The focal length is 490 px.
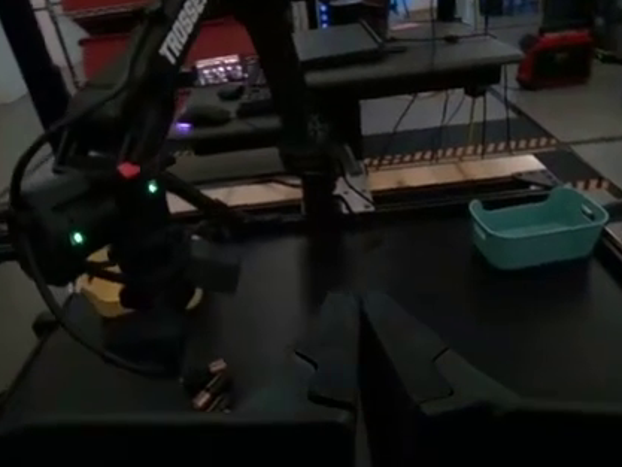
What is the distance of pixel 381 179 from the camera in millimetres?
882

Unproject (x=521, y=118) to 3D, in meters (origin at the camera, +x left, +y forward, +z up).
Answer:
(-1.413, 3.275, 0.773)

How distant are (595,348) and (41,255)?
0.530 metres

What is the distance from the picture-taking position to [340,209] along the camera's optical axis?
0.778 meters

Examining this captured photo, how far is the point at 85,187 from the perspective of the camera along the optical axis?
361 millimetres

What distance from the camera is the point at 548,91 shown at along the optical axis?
3659mm

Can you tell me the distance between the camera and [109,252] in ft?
1.350

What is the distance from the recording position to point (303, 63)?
1040 mm

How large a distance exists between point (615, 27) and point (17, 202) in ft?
15.688

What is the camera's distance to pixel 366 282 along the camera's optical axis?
2.114 feet

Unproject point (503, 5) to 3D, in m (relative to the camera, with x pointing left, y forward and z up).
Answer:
(-1.778, 4.480, 2.114)

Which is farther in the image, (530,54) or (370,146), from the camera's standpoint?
(530,54)

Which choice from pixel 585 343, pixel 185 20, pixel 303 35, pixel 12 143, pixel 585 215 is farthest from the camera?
pixel 12 143

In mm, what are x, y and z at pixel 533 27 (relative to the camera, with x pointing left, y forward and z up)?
(-1876, 4098, 1741)

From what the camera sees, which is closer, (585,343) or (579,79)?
(585,343)

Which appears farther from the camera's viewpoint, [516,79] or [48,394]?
[516,79]

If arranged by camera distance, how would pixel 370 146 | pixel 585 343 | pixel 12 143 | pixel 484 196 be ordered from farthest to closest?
pixel 12 143, pixel 370 146, pixel 484 196, pixel 585 343

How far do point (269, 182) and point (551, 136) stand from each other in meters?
2.627

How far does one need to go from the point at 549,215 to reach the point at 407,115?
299.6 centimetres

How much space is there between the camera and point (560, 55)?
3.545 metres

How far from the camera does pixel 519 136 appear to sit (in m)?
3.041

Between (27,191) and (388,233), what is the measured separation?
51.6cm

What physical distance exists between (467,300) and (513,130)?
9.376ft
